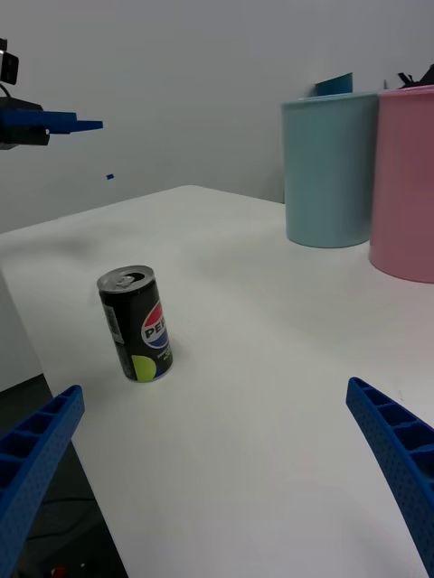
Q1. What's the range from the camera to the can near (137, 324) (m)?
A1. 0.316 meters.

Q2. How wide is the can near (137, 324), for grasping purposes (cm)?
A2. 5.0 centimeters.

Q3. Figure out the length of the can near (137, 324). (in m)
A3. 0.114 meters.

